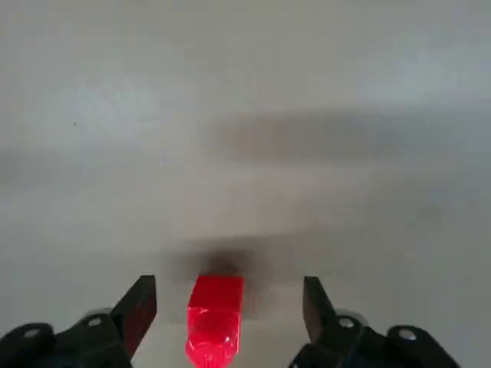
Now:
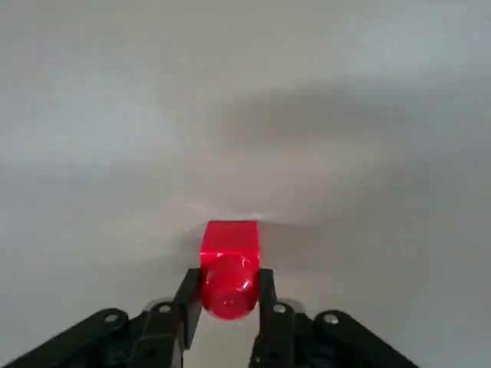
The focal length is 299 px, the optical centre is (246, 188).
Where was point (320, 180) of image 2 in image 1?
[410, 196]
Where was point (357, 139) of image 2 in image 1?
[452, 162]
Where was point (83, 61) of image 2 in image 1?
[205, 54]
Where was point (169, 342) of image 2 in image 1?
on the gripper
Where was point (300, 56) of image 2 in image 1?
[414, 76]
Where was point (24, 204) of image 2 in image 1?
[119, 185]
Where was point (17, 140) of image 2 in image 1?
[124, 122]
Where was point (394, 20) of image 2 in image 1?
out of view
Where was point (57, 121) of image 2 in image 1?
[168, 108]
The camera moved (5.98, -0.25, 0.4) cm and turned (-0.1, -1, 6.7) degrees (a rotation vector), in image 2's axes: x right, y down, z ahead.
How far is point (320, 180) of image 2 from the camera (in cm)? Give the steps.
In image 1: (410, 196)
Lens distortion: small
With the camera's turn undone = (410, 196) rotated by (0.1, 1, -6.7) degrees = (417, 176)
Disparity in x = 417 - 320 = 97 px
Pixels from centre = 417 - 246 = 171 px
Depth = (focal length × move right - pixels from centre × move ahead) / disparity = (299 × 5.98 - 171 × 0.4) / 97 = (1788.02 - 68.4) / 97 = 1719.62 / 97 = 17.7 cm
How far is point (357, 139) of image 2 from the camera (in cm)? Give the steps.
In image 1: (452, 162)
Lens distortion: small
With the camera's turn undone = (452, 162) rotated by (0.1, 1, -6.7) degrees = (455, 137)
Disparity in x = 455 - 357 = 98 px
Pixels from centre = 455 - 246 = 209 px
Depth = (focal length × move right - pixels from centre × move ahead) / disparity = (299 × 5.98 - 209 × 0.4) / 98 = (1788.02 - 83.6) / 98 = 1704.42 / 98 = 17.4 cm
